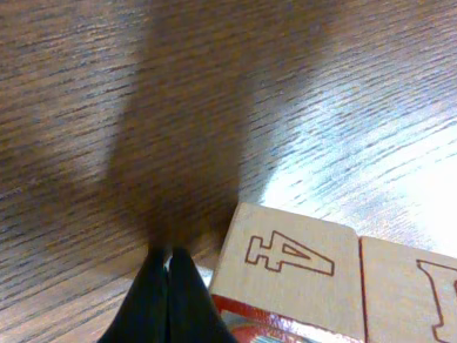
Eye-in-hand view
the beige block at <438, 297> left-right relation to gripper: right
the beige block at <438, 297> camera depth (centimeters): 8.0
